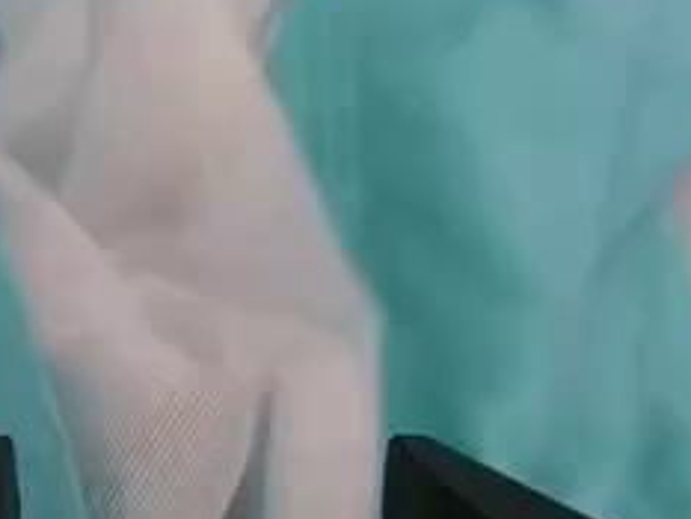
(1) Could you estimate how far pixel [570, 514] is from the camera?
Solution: About 8.9 centimetres.
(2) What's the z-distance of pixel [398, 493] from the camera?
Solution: Depth: 10.3 centimetres.
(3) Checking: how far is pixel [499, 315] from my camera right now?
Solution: The camera is 22.7 centimetres from pixel [499, 315].
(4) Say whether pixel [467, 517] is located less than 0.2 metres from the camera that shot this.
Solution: yes
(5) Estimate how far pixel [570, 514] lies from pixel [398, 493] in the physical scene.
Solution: Estimated: 2.0 centimetres.
